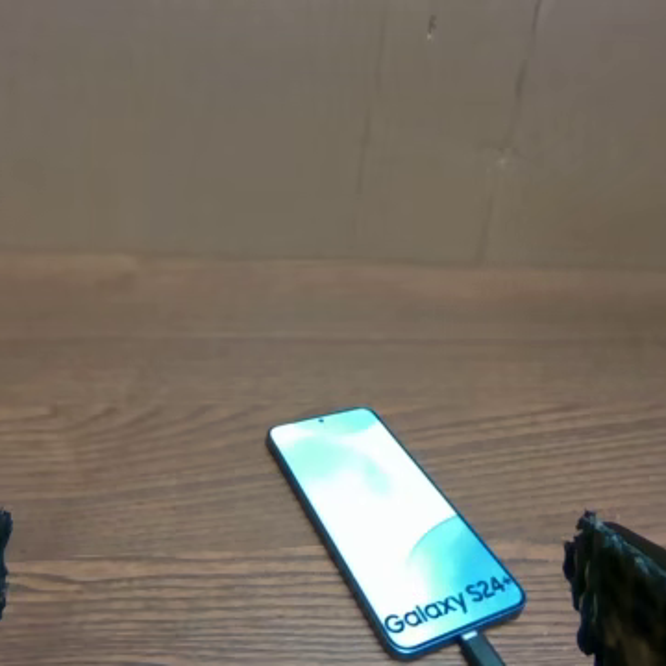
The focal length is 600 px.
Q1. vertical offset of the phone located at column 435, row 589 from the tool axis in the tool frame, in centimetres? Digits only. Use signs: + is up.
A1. -15.7

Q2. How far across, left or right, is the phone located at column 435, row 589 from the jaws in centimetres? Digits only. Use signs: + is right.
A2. 6.6

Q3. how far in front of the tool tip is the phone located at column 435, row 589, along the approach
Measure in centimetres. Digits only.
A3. 12.8

